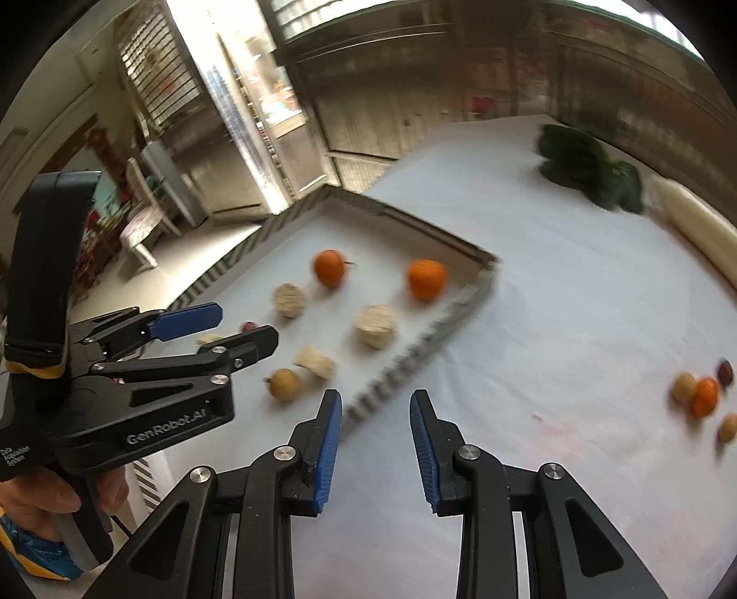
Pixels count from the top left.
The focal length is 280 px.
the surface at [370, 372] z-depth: 19.9 cm
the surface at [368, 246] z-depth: 27.0 cm
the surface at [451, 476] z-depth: 7.0 cm
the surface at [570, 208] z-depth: 24.3 cm
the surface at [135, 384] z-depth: 7.8 cm
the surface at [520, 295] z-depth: 20.5 cm
